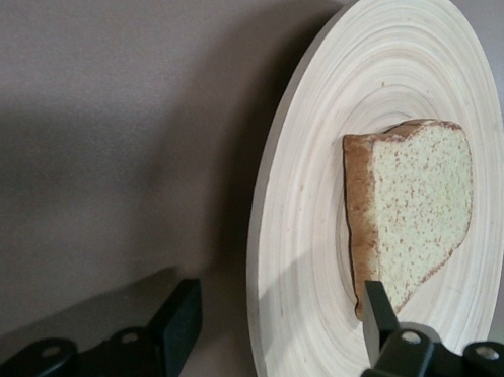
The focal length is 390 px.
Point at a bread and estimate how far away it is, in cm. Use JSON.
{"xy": [409, 173], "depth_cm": 25.2}
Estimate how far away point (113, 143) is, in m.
0.15
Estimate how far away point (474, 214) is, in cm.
34.3
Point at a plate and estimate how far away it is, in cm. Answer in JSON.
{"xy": [398, 57], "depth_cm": 25.0}
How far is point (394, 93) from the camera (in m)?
0.26
